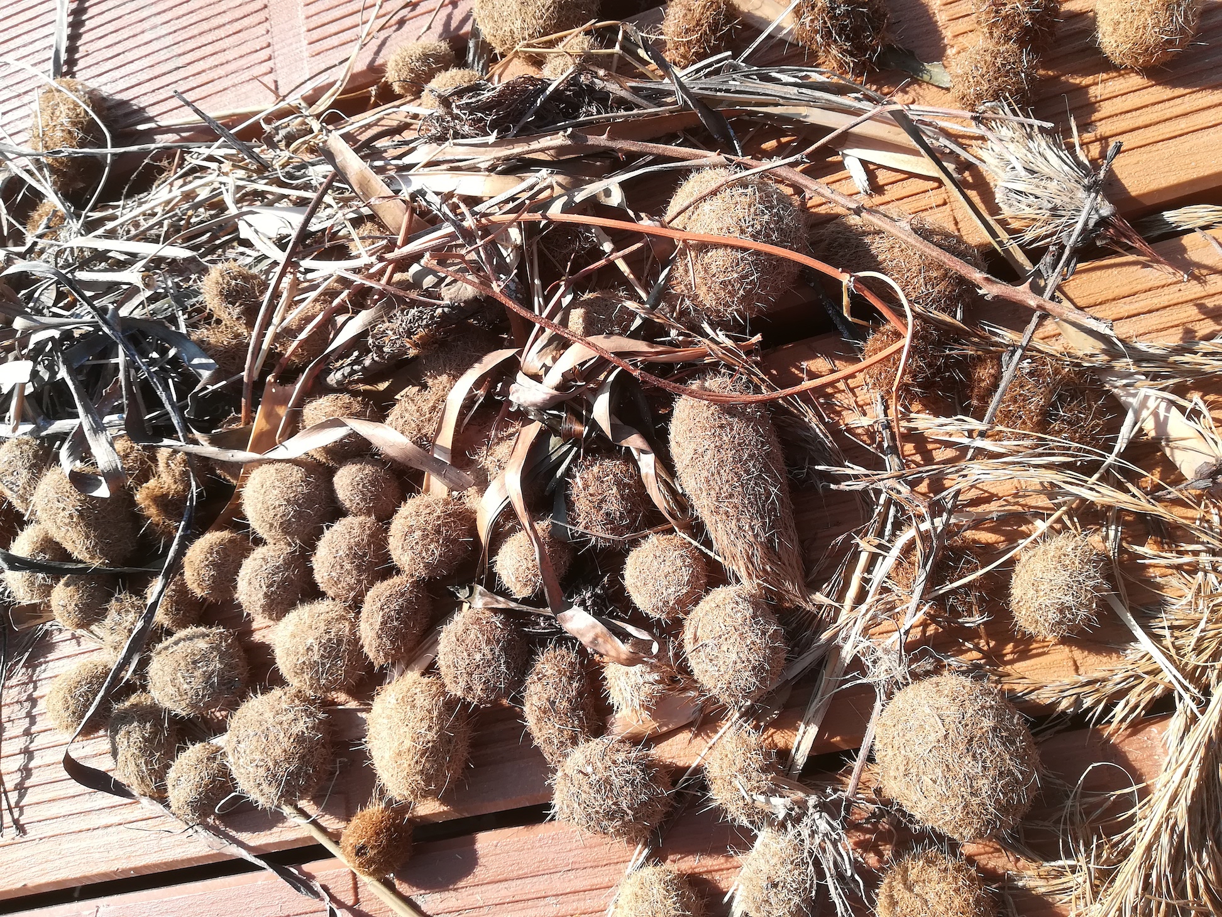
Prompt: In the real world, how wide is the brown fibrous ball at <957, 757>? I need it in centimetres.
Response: 5.6 centimetres

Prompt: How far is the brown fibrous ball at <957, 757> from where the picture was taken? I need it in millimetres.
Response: 296 millimetres

